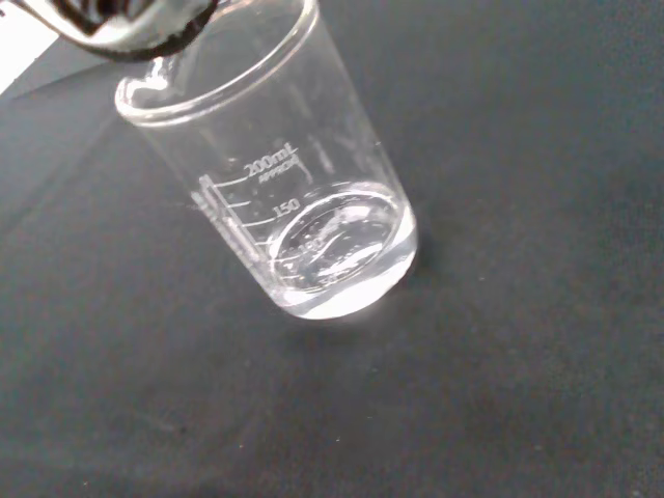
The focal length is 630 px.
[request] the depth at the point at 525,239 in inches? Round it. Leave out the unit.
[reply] 9
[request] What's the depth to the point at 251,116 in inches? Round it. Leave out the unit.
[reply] 7
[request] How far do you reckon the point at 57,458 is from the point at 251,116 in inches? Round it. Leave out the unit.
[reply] 6
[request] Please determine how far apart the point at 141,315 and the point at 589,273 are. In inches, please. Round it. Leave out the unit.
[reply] 8
